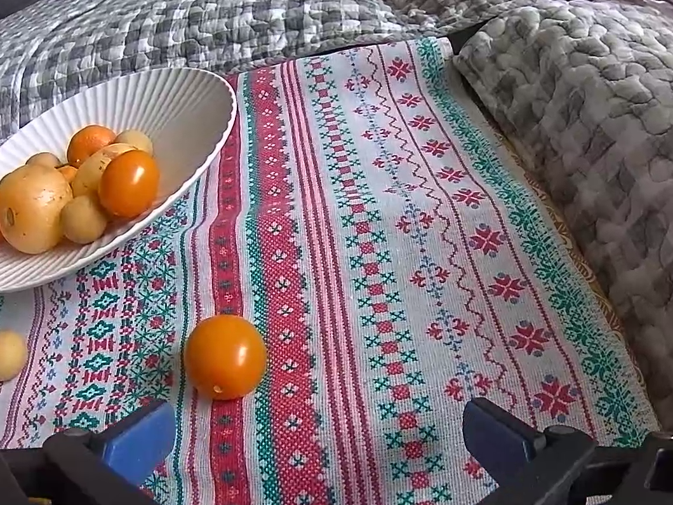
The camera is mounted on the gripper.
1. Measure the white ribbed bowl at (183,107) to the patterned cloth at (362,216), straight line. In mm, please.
Roughly 157 mm in a straight line.
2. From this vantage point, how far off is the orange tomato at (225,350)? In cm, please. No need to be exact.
17 cm or so.
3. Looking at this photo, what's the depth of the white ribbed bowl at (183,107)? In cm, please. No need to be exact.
About 29 cm.
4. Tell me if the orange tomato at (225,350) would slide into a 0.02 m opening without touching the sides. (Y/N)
N
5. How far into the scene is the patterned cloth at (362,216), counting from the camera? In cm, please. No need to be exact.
It's 23 cm away.
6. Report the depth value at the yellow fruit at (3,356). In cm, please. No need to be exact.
20 cm, roughly.
